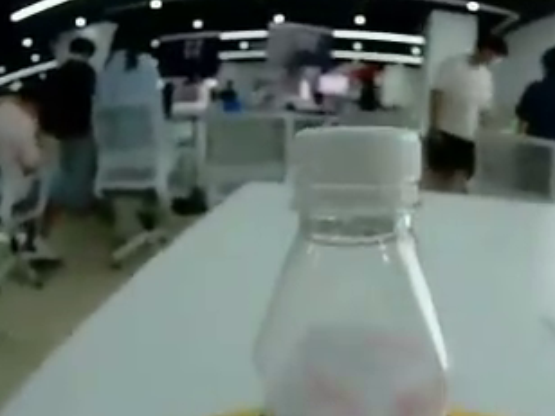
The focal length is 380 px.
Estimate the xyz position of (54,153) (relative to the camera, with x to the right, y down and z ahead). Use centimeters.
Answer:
(-150.1, -39.2, 223.2)

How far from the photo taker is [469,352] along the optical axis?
0.26m

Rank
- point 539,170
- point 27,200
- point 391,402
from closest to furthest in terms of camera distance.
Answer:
point 391,402 → point 539,170 → point 27,200

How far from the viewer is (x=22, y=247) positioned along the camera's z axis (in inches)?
79.35

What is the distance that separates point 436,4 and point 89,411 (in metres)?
5.88

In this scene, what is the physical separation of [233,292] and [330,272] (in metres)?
0.31

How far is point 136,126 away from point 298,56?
1.51m

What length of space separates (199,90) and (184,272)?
2882 mm

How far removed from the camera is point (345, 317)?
0.251 feet

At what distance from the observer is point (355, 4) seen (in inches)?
206.38

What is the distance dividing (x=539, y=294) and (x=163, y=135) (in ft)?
6.75

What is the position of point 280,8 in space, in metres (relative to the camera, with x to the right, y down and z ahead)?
(-0.083, -3.107, 5.387)

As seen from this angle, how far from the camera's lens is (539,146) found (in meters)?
1.46

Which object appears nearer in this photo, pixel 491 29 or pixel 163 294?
pixel 163 294

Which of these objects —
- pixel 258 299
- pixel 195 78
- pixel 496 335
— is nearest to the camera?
pixel 496 335

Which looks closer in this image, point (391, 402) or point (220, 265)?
point (391, 402)

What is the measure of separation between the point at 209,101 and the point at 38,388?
3071 mm

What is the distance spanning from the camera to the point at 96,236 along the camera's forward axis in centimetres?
269.2

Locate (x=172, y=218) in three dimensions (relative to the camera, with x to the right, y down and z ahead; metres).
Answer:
(-0.795, 0.067, 2.804)

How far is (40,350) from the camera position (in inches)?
57.88

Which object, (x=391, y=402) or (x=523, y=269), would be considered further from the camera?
(x=523, y=269)

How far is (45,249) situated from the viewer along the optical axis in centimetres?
210.2

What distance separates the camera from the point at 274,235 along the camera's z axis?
546mm
